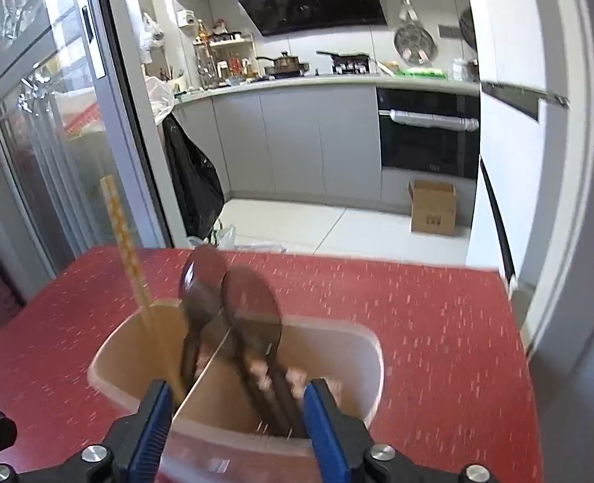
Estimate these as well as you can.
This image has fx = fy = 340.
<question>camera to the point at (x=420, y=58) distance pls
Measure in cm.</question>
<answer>Maybe 179.9 centimetres.</answer>
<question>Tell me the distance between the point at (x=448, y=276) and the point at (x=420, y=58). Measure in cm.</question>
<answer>About 191.3 centimetres apart.</answer>
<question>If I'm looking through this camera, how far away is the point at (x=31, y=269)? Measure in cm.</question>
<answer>Depth: 93.6 centimetres.</answer>
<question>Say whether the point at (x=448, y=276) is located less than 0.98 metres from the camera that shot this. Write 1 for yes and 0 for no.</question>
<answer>1</answer>
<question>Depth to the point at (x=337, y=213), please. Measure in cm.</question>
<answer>Maybe 197.5 centimetres.</answer>
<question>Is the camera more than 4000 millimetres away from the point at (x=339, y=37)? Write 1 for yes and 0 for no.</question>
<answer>0</answer>
